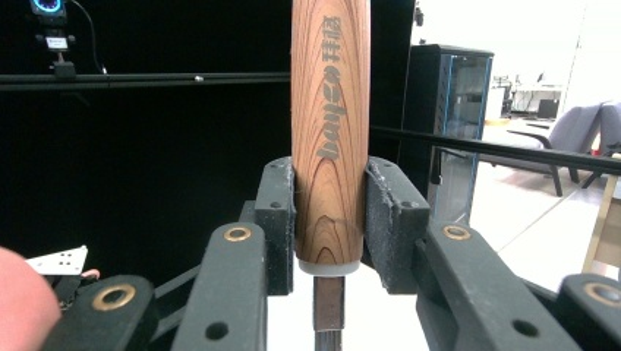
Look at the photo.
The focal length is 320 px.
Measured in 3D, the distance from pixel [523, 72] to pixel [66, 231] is 510 cm.
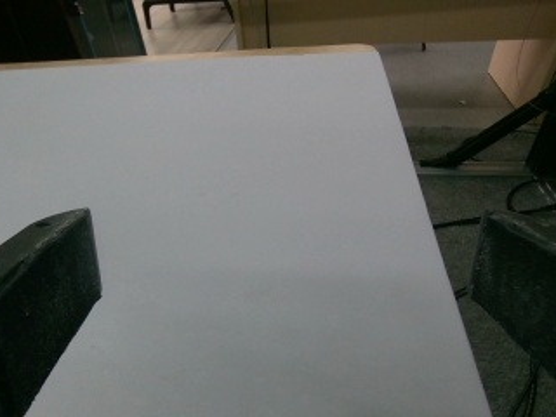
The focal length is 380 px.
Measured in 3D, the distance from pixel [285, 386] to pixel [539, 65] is 179 cm.
